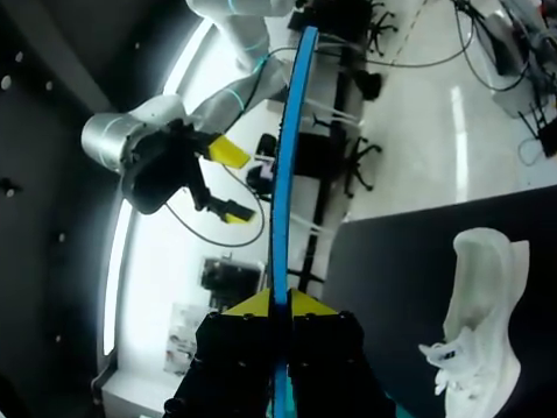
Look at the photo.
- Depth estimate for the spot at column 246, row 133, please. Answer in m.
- About 3.293 metres.
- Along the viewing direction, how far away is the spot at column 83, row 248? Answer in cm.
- About 241.0 centimetres.
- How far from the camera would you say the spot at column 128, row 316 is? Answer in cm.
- About 283.6 centimetres.
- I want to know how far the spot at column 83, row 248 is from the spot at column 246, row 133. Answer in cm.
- About 275.4 centimetres.
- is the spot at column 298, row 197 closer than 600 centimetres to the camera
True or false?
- True.
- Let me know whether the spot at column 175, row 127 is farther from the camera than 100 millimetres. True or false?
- True.
